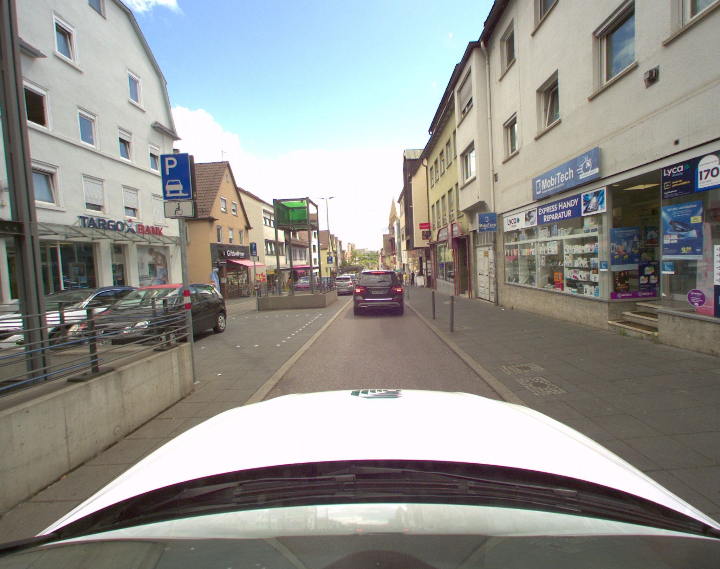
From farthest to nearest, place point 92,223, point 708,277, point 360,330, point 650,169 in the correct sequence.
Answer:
point 92,223 > point 360,330 > point 650,169 > point 708,277

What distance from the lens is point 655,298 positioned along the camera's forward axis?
19.5ft

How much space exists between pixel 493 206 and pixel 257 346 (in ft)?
30.9

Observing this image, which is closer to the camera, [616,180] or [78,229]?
[616,180]

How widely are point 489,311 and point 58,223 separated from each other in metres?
16.7

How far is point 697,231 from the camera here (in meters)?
4.22

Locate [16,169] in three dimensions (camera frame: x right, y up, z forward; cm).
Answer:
(-318, 106, 295)

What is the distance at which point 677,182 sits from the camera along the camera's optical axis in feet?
14.6

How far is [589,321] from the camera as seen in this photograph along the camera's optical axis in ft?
21.5

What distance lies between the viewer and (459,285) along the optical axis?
54.0 feet

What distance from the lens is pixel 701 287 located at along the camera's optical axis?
15.0 feet

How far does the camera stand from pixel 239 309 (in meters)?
17.2

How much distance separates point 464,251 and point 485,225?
5.45 m

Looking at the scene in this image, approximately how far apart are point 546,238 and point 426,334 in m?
4.18

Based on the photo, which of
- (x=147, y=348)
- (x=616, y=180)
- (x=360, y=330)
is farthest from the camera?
(x=360, y=330)

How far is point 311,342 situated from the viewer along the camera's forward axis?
23.2 ft

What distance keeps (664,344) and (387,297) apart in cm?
734

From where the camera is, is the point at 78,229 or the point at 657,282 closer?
the point at 657,282

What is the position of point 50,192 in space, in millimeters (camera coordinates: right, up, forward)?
(-12294, 3641, 12682)

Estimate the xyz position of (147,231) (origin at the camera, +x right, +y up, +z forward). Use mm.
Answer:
(-10955, 2766, 16359)

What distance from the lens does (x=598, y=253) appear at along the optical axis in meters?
6.23

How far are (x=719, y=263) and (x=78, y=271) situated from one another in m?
19.6

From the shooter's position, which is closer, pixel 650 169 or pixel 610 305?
pixel 650 169
